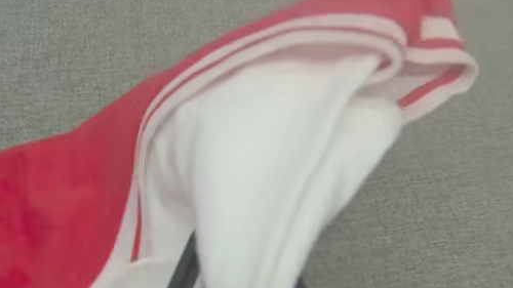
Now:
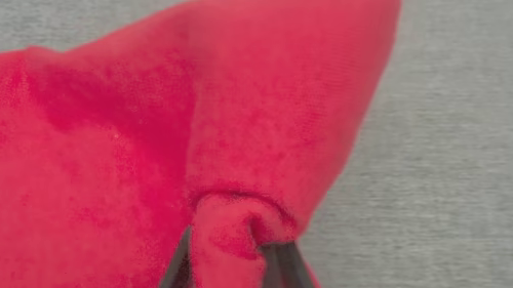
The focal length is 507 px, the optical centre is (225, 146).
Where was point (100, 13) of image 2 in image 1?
out of view
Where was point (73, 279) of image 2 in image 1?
out of view
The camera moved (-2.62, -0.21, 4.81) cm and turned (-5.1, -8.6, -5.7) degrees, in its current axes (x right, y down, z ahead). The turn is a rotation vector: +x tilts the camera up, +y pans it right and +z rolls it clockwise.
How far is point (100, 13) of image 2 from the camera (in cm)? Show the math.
Same point in image 1: out of view, so can't triangulate
Depth by eye ≈ 17.6 cm
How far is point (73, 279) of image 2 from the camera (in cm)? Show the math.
Same point in image 1: out of view, so can't triangulate
Depth by eye ≈ 13.3 cm
